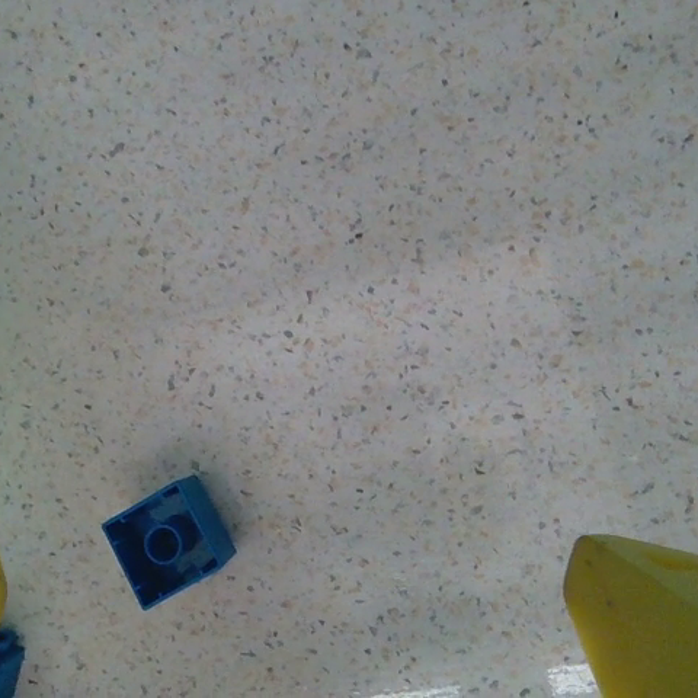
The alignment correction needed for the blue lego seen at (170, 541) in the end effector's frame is 37 millimeters to the left and 70 millimeters down.
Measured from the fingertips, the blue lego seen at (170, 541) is 110 millimeters away.
